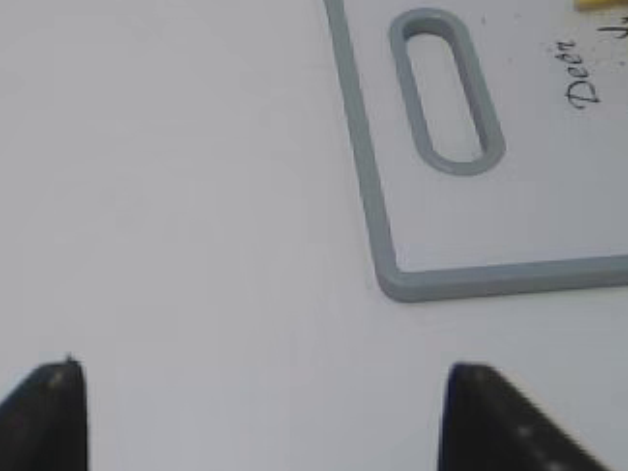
> does pixel (49, 89) exceed 20 cm in distance from the camera
Format: JSON
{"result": true}
> How far from pixel (89, 182) is pixel (285, 93)? Answer in cm. Format: JSON
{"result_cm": 10.5}
> What is the direct line distance between pixel (49, 89) and pixel (358, 304)? Answer in cm. Format: JSON
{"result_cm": 19.5}
> Tell me the distance from the viewpoint to pixel (412, 468). Answer in cm. Format: JSON
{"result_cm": 35.0}
> how far away is pixel (89, 182) from the camera in this shot
Answer in cm. Format: JSON
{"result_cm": 42.8}
> Pick the nearer of pixel (339, 236) and pixel (198, 43). Format: JSON
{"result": "pixel (339, 236)"}
> What's the distance between pixel (198, 43) and pixel (412, 468)? Answer in cm. Format: JSON
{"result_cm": 24.5}
